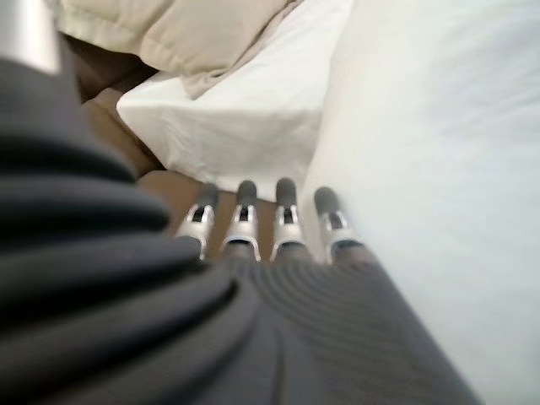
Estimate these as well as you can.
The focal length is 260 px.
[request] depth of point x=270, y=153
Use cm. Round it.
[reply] About 39 centimetres
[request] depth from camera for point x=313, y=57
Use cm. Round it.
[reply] About 37 centimetres
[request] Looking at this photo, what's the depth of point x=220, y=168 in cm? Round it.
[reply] About 46 centimetres
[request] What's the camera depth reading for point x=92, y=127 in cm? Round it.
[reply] About 48 centimetres
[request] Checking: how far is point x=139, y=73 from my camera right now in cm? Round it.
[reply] About 51 centimetres
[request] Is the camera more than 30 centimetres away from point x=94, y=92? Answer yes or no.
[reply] Yes
